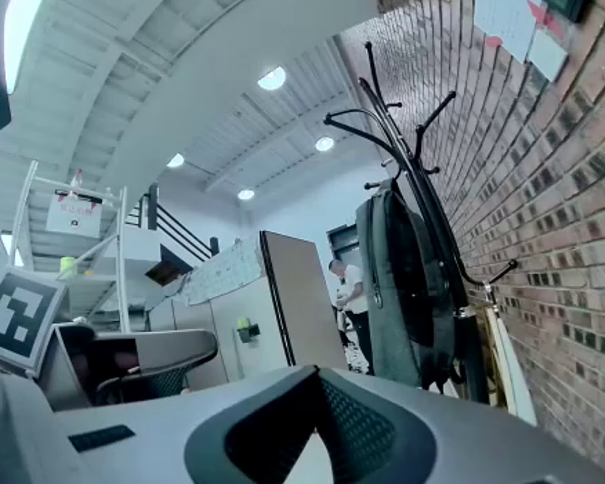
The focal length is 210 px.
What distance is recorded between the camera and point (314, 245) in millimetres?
2290

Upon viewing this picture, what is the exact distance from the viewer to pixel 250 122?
14.632 ft

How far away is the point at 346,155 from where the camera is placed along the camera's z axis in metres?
5.660

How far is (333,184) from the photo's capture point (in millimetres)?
5690

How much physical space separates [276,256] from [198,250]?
317.1 cm

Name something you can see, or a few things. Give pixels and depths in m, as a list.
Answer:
- bag [392, 284]: 0.345 m

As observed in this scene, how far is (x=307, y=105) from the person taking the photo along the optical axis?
4454 millimetres

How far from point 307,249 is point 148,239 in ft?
9.555

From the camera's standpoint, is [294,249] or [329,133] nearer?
[294,249]

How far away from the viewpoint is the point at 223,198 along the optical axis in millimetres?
6053

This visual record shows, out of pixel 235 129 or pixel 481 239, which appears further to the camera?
pixel 235 129

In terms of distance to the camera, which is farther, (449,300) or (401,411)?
(449,300)

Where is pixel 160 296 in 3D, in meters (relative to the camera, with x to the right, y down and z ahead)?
(-2.017, 0.720, 2.624)

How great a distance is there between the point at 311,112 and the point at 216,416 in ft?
18.075

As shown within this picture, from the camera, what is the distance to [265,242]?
5.711 ft

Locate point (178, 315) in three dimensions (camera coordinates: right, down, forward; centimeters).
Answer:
(-156.8, 88.5, 234.1)

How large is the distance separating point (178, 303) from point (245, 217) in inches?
174.63

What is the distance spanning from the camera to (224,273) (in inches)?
76.39
